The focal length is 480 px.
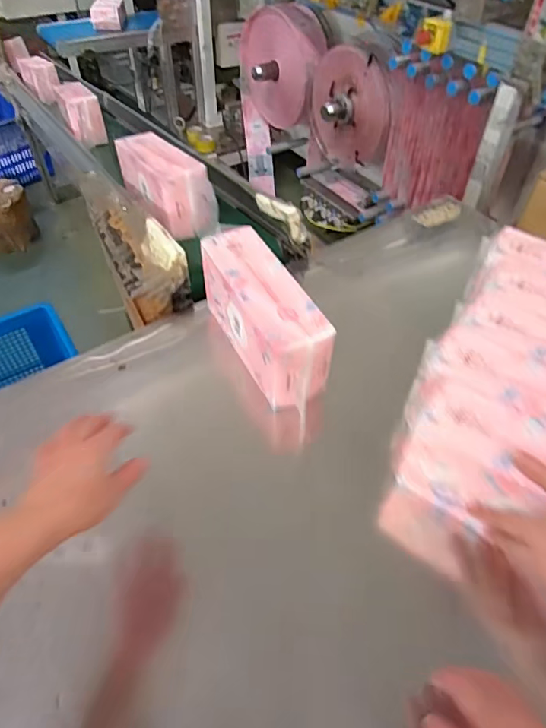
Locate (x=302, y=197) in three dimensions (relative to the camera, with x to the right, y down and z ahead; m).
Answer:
(0.138, -0.786, 2.239)

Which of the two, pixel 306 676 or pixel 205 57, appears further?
pixel 205 57

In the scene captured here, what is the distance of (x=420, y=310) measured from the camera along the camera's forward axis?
2.651 feet

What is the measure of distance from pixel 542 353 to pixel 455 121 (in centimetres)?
124.1

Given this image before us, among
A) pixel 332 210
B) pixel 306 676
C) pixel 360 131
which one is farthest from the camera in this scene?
pixel 332 210

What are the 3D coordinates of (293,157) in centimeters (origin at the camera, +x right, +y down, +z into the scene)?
(11.6, -114.7, 262.1)

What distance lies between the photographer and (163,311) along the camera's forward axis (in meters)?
0.816

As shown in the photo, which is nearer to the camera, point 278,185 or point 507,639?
point 507,639

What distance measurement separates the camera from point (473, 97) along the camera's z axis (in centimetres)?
136.8

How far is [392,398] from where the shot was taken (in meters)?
0.781

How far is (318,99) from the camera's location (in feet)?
6.490

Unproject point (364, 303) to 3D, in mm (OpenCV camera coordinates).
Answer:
(159, -106, 833)

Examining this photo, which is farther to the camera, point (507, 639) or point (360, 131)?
point (360, 131)

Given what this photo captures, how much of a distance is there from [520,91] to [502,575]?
122.0cm

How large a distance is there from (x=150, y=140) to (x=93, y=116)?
465 mm

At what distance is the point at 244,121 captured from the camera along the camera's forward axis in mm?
2466

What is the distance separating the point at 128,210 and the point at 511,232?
700mm

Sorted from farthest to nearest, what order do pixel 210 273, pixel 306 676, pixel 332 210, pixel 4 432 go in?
pixel 332 210, pixel 210 273, pixel 4 432, pixel 306 676

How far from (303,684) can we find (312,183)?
2.092 m

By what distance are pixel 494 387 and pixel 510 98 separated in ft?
3.456

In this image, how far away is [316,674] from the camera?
1.792 feet

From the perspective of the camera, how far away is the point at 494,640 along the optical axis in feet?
1.961

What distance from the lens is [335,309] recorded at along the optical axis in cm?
83.1
